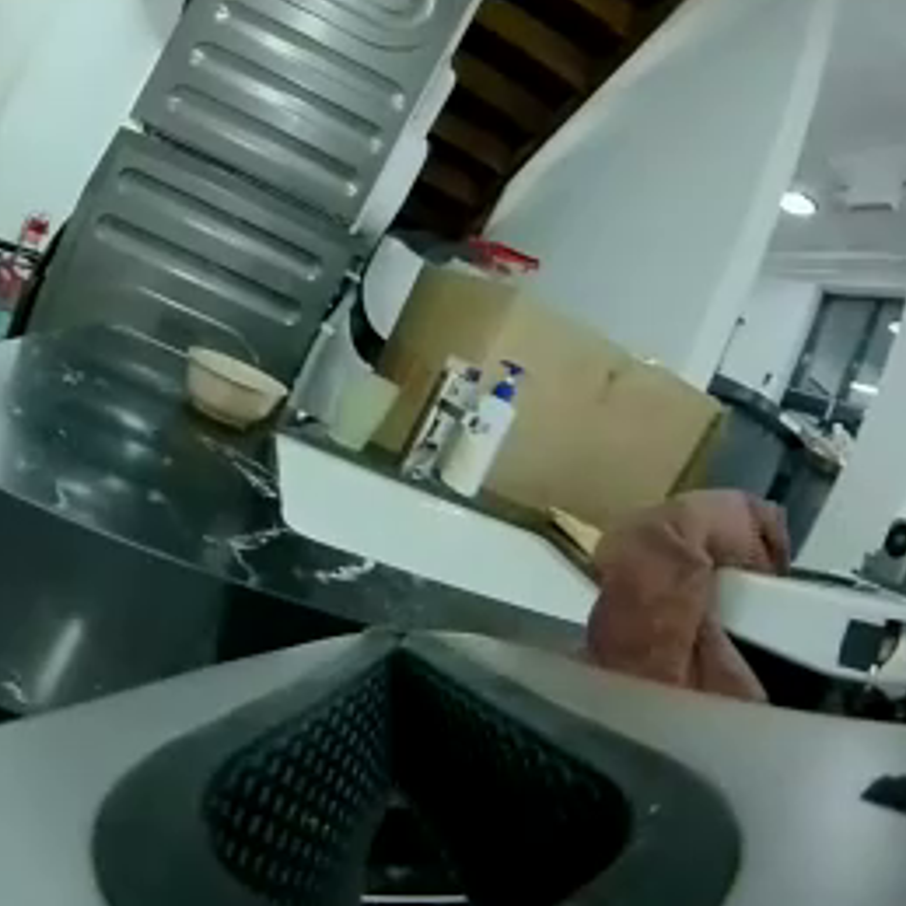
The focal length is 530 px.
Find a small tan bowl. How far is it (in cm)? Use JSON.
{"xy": [236, 386], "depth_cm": 53.3}
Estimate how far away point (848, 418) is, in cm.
489.8
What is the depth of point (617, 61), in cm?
175.3
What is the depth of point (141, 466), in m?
0.352
